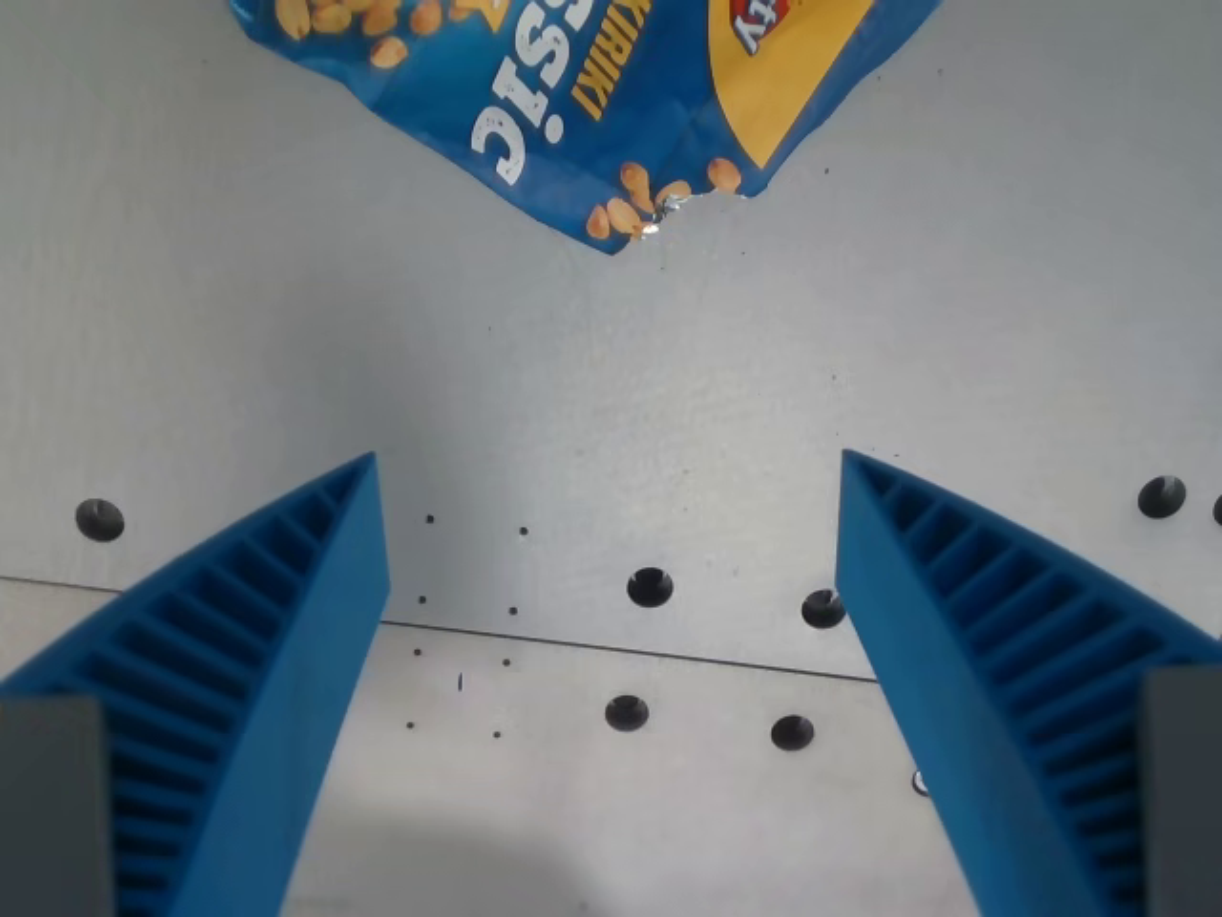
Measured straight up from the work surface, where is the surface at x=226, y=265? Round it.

0 in

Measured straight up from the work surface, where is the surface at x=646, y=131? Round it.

1 in

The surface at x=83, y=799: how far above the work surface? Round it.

13 in

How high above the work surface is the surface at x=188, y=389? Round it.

0 in

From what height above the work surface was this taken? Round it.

15 in

